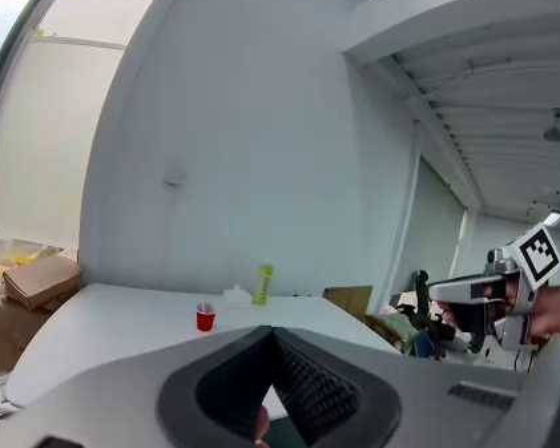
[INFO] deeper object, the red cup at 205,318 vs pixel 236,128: pixel 236,128
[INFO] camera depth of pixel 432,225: 112.6 in
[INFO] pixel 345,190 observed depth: 51.9 in
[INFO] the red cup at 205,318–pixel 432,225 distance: 141.1 in
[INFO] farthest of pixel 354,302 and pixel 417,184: pixel 417,184
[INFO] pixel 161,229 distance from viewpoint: 30.9 in
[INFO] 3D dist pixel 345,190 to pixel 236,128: 31.7 in
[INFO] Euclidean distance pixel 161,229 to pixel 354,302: 60.5 in
